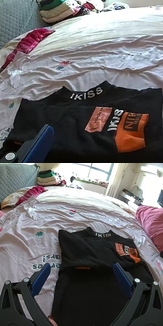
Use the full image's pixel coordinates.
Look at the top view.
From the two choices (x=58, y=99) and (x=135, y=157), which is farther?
(x=58, y=99)

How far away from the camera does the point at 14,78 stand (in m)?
0.66

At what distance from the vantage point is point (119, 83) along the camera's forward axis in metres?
0.40

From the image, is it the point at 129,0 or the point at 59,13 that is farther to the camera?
the point at 129,0

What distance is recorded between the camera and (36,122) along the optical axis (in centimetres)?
33.4

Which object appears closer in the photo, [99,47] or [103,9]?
[99,47]

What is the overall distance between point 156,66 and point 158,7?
4.356 ft

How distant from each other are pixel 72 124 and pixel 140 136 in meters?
0.15

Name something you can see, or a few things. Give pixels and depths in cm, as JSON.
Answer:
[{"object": "white-lettered collar", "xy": [86, 93], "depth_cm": 38.8}, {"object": "orange cuff", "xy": [130, 133], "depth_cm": 23.5}, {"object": "small black shirt", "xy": [73, 123], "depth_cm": 30.6}]

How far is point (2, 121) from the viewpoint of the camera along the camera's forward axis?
0.43 m

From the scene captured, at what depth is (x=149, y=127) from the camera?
229 millimetres

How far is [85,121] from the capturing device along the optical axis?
0.30 metres

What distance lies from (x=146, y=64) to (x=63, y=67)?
1.088 ft

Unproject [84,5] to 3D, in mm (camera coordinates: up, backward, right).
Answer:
(1174, -1960, -4)

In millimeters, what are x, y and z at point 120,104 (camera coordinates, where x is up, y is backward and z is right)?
(-53, -311, 89)

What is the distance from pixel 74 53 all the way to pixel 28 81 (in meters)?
0.25

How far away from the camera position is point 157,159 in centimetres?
18.1

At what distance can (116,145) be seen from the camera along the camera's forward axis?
21.7 centimetres
